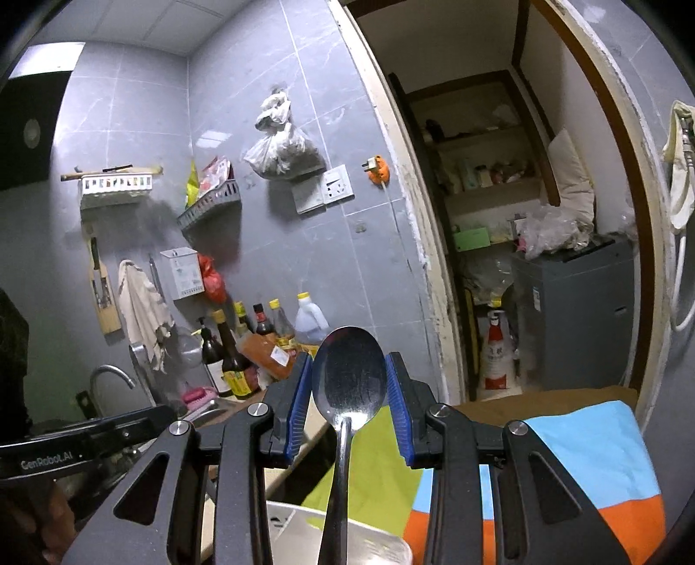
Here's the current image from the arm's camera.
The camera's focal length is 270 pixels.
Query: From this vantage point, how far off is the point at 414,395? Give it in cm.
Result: about 8.6cm
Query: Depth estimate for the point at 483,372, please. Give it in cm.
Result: about 147.8cm
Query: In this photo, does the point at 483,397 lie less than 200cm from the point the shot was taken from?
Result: yes
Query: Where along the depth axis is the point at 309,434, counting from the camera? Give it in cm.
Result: about 48.4cm
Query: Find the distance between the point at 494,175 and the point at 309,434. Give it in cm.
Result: about 183.1cm
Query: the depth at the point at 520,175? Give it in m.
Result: about 1.389m
